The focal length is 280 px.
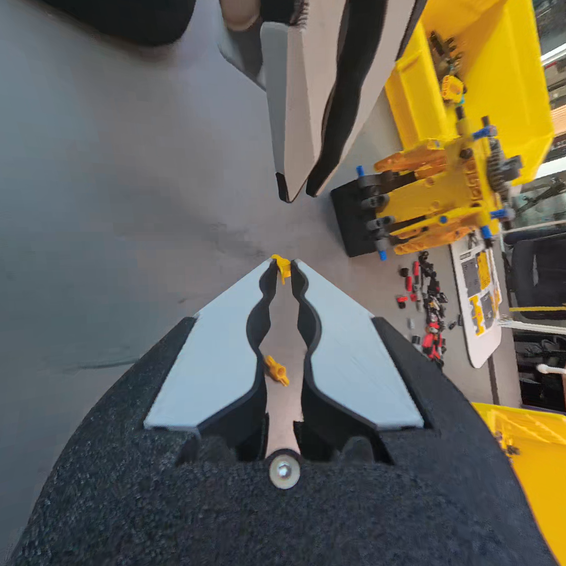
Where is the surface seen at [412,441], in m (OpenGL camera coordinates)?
(0.028, -0.034, -0.059)

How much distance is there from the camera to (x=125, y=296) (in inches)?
5.04

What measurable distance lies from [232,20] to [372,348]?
120mm

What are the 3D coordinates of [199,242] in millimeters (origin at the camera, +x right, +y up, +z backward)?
(-45, 22, -154)

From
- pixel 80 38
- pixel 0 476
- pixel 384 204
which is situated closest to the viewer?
pixel 0 476

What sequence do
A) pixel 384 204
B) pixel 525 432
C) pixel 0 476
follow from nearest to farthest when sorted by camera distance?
pixel 0 476 → pixel 384 204 → pixel 525 432

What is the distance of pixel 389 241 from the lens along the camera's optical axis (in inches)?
8.58

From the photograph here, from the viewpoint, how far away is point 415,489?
1.89 inches

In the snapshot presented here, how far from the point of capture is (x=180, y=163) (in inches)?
6.00

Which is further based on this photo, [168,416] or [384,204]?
[384,204]

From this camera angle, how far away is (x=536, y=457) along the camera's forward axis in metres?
0.427

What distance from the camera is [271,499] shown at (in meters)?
0.047

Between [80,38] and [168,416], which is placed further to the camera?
[80,38]

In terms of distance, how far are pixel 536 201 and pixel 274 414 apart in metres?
4.266

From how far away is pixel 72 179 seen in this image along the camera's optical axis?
0.121 metres

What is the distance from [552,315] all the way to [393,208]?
7.395 ft

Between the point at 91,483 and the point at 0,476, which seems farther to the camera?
the point at 0,476

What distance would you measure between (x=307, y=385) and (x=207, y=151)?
145 millimetres

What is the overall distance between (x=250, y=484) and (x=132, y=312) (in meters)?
0.105

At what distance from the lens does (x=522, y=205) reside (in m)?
3.273

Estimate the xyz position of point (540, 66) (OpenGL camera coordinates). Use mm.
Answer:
(364, 306, -399)

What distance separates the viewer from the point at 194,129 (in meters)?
0.159

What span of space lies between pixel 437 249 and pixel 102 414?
1.267 ft
